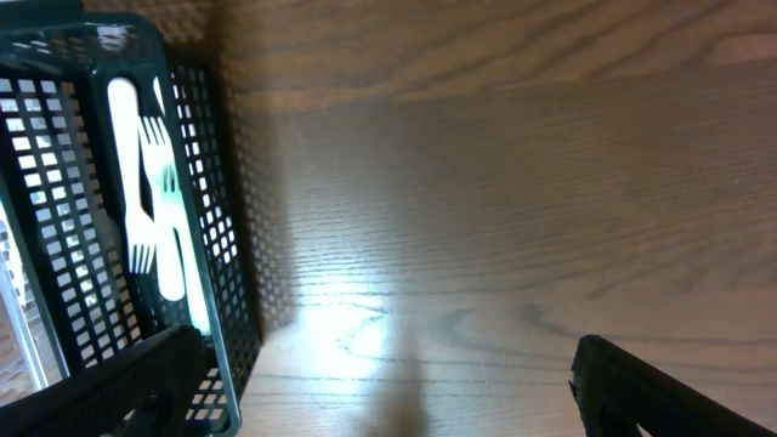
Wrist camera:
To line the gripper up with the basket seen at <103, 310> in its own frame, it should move 0.228m left and 0.129m down.
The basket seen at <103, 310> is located 0.319m from the end effector's fingertips.
